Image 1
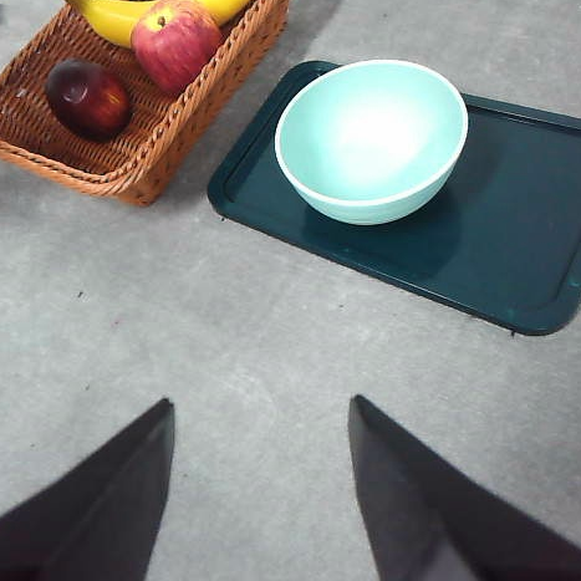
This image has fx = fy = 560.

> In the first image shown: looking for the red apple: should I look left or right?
left
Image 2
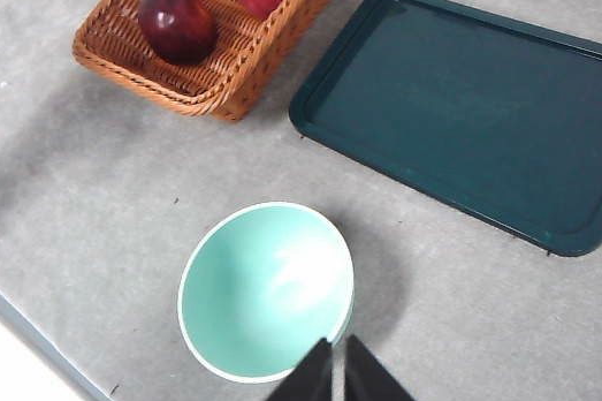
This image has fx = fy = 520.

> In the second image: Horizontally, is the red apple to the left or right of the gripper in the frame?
left
